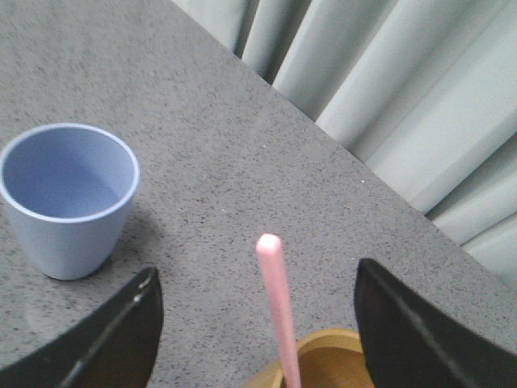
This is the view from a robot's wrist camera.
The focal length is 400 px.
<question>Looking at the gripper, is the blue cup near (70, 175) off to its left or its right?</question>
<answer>left</answer>
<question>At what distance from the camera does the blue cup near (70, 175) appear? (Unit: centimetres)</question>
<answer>29.2</answer>
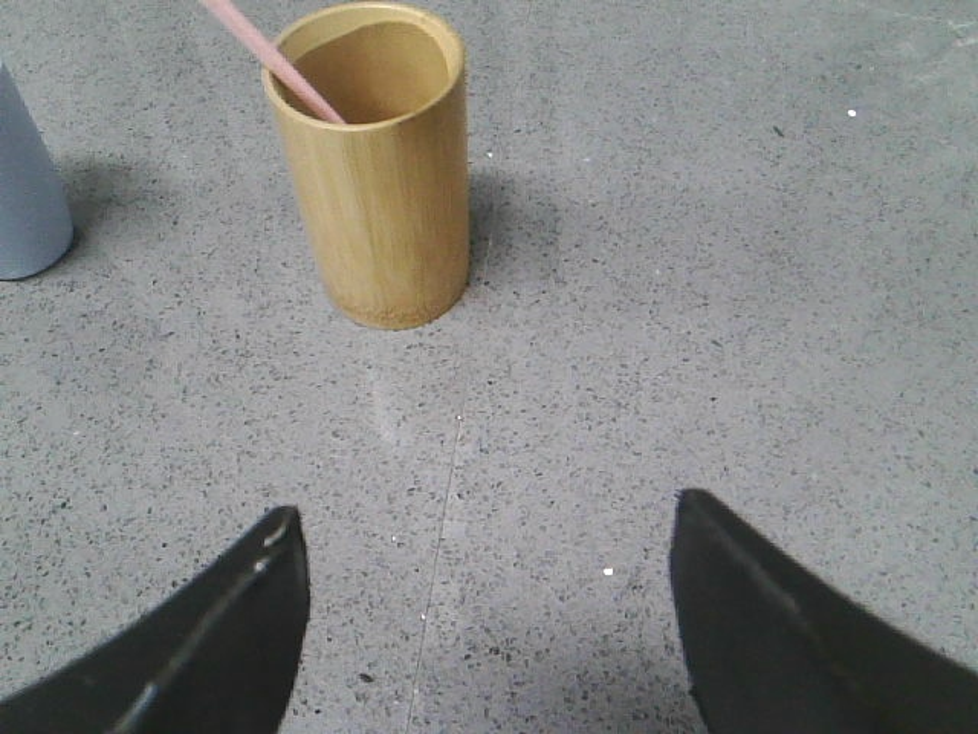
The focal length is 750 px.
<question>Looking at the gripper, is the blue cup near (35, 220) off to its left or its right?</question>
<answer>left</answer>
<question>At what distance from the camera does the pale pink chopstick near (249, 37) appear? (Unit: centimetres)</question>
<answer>28.1</answer>
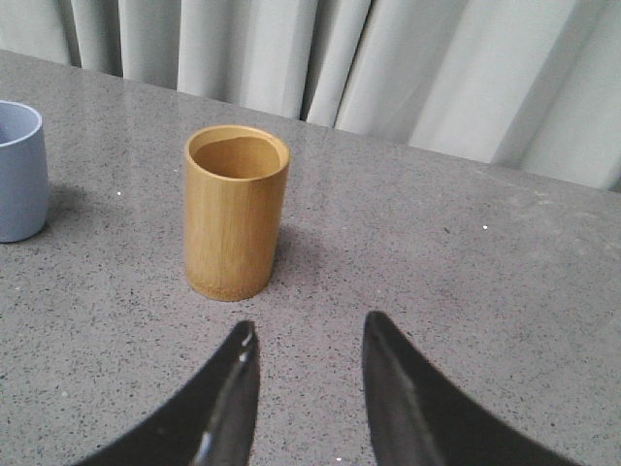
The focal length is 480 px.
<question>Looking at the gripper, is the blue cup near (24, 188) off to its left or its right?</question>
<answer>left</answer>
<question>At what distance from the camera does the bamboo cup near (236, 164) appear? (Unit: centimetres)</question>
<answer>41.2</answer>
